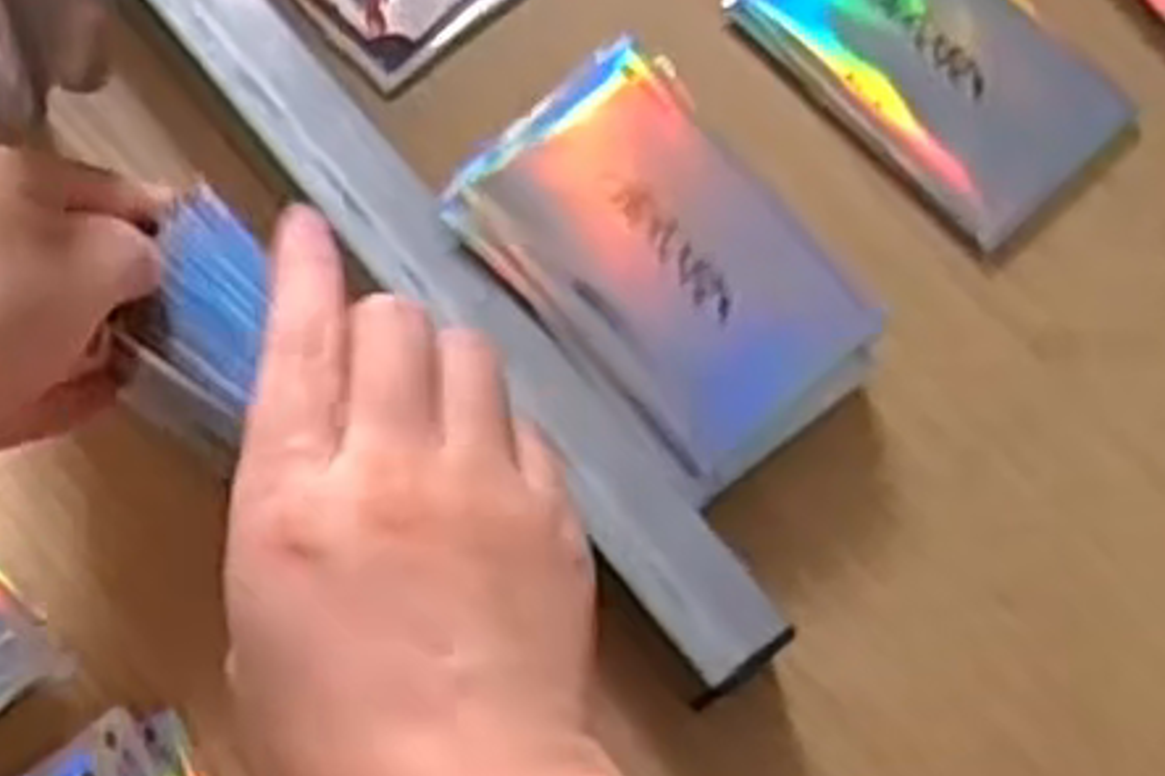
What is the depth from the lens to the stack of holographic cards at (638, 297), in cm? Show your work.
Opposite edges: (528, 112), (799, 434)
Actual size parallel to the image plane: about 10.4 cm
Size in pixels = sqrt((799 - 528)^2 + (434 - 112)^2) = 421 px
Focal length: about 1860 px
Depth = focal length * actual size / size in pixels = 1860 * 10.4 / 421 = 45.9 cm
